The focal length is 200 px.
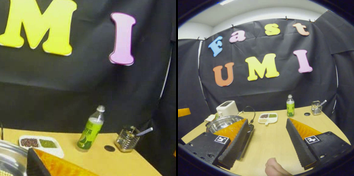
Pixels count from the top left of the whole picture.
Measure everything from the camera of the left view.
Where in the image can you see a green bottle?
[91, 127]

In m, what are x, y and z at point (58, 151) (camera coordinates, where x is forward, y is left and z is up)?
(0.655, 0.082, -0.251)

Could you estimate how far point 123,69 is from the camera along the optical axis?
103.5 cm

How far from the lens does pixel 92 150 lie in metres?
0.76

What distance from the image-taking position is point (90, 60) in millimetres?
919

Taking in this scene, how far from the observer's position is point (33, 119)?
0.88 meters

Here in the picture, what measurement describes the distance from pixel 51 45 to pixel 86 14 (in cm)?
24.0

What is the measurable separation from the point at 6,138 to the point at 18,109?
0.21 meters

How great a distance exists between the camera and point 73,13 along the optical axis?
814 millimetres

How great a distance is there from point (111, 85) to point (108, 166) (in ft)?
1.58

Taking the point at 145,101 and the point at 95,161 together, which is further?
the point at 145,101

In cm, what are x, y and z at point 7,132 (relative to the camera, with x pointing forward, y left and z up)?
(68.4, 29.2, -19.9)

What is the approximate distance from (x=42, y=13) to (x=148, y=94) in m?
0.82

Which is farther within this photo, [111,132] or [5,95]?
[111,132]

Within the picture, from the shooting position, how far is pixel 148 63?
3.677ft

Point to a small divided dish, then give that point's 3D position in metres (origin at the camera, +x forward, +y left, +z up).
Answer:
(41,143), at (0.673, 0.151, -0.230)

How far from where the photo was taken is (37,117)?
88.7cm

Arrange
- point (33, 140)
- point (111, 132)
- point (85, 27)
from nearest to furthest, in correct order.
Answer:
point (33, 140)
point (85, 27)
point (111, 132)

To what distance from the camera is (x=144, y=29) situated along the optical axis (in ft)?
3.44

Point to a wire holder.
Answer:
(128,139)
